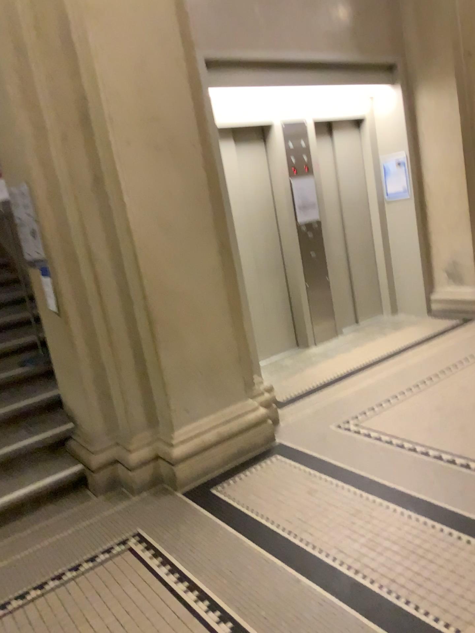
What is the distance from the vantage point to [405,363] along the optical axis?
421 centimetres

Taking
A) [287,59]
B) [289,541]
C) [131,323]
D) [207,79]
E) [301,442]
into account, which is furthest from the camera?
[287,59]

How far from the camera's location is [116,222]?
2846 mm

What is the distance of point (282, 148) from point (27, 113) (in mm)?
2680

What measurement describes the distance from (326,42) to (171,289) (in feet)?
10.4

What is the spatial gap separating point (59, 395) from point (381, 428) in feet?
6.90

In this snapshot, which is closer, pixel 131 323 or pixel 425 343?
pixel 131 323

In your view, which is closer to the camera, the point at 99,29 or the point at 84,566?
the point at 84,566

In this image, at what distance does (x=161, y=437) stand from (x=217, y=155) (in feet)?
5.98

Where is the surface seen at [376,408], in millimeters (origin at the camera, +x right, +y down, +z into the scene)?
(932, 657, 3480)

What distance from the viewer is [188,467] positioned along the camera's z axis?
299 cm

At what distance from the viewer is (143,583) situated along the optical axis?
7.18ft

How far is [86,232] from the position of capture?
9.43 ft

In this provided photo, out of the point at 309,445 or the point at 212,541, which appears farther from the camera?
the point at 309,445

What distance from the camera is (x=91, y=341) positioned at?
9.89ft

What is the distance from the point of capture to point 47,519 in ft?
9.37

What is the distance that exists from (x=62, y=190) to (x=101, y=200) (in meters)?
0.24

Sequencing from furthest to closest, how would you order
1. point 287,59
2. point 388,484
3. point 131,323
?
1. point 287,59
2. point 131,323
3. point 388,484

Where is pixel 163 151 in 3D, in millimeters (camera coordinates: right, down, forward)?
(-401, -873, 2865)

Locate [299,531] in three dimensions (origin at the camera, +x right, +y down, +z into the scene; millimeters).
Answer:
(282, 995, 2336)

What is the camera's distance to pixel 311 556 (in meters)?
2.16

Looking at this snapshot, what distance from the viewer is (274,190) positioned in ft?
16.4

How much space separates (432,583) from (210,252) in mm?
2004
